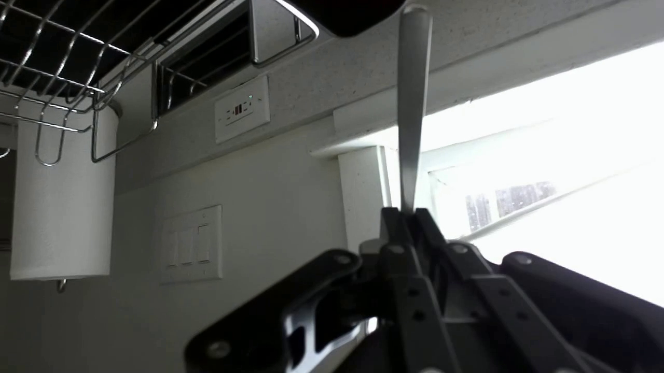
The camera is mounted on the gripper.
> I want to know how far the surface at [102, 28] is from the camera.
roughly 0.351 m
> If I drew a straight line from the surface at [221, 298] to the surface at [102, 28], how long would it be?
roughly 0.424 m
> Checking: how far is the surface at [221, 298] from my camera right now?
roughly 0.619 m
> Camera distance of the surface at [315, 284]?
roughly 0.105 m
